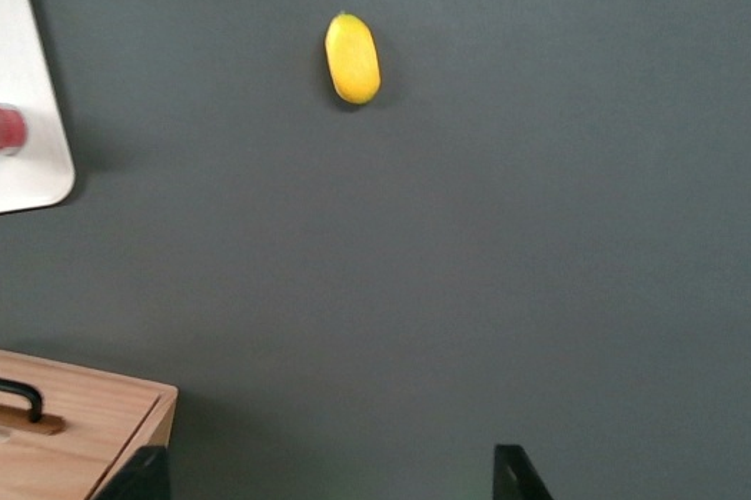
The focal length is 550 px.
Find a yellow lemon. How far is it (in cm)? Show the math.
Position in the image: (348, 40)
Endpoints: (344, 12), (359, 103)
Apparent size = √((359 - 344)² + (103 - 12)²) = 92 px
Physical size ≈ 8.6 cm
Depth = focal length · physical size / apparent size = 550 · 8.6 / 92 = 51.4 cm
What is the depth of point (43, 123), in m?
0.556
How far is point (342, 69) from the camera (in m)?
0.526
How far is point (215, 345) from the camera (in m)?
0.623
